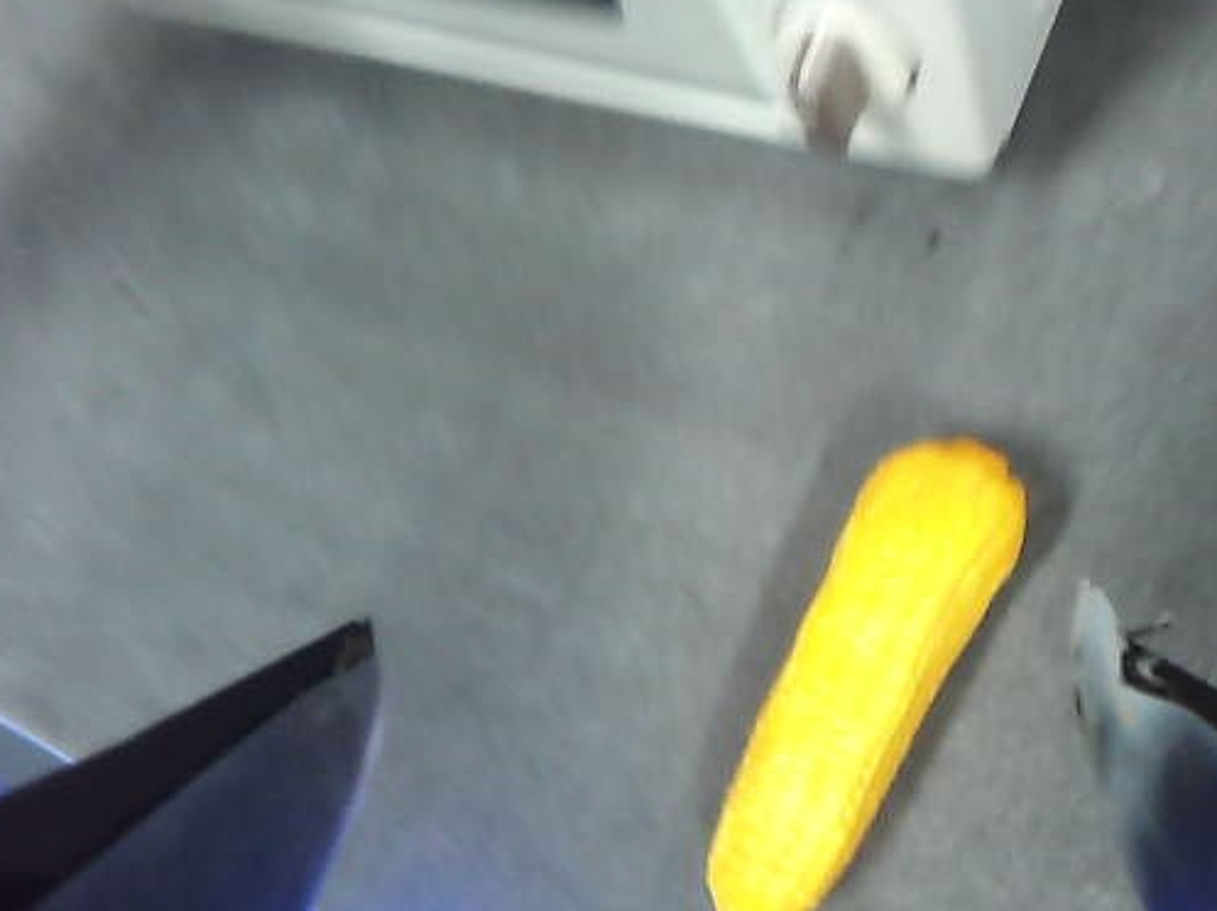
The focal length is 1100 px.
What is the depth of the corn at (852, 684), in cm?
27.1
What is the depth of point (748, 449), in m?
0.332
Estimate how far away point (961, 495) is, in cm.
27.2
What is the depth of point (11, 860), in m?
0.076
